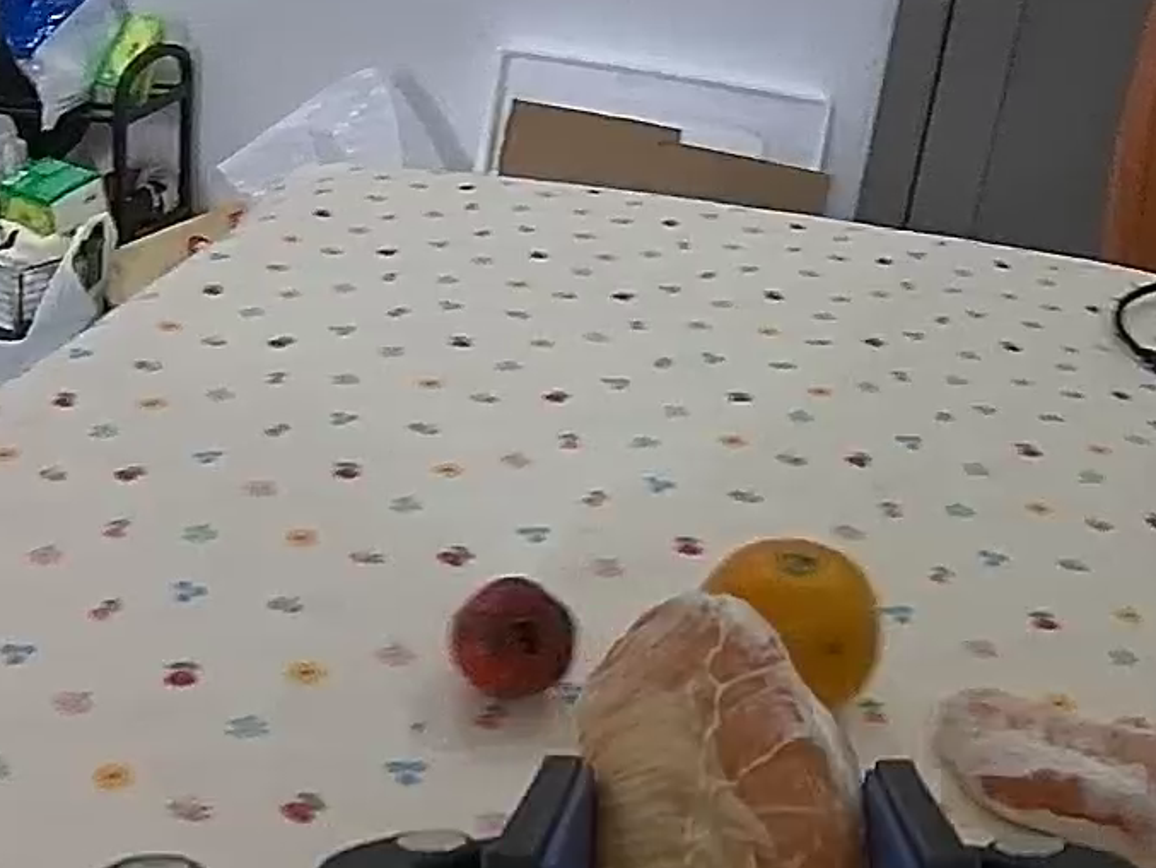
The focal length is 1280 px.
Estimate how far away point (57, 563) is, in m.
0.261
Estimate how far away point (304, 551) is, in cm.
28.3
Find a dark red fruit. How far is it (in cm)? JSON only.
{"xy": [507, 639], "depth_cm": 24.2}
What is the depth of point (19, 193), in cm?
146.8
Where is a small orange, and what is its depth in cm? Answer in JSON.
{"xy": [811, 592], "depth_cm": 24.8}
